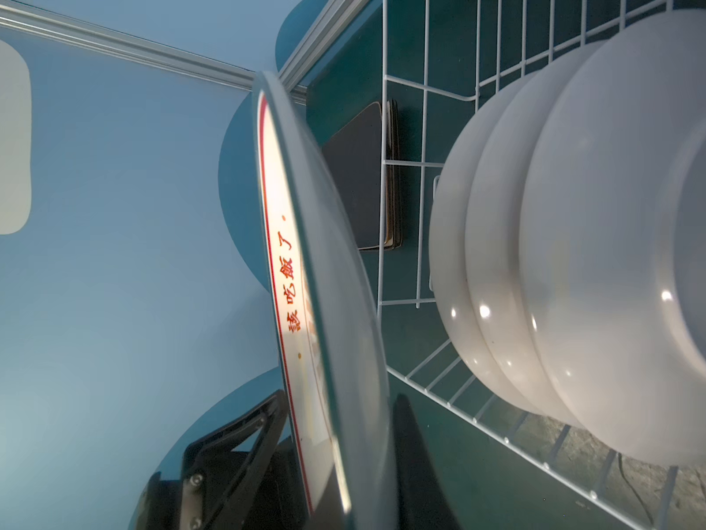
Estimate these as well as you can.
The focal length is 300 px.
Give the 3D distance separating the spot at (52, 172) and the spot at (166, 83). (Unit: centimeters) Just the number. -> 26.9
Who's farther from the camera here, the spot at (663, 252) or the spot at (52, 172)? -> spot at (52, 172)
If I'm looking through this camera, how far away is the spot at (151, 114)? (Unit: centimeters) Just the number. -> 65.3
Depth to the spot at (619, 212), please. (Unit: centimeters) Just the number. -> 10.2
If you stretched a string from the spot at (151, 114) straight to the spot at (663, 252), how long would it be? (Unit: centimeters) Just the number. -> 83.5
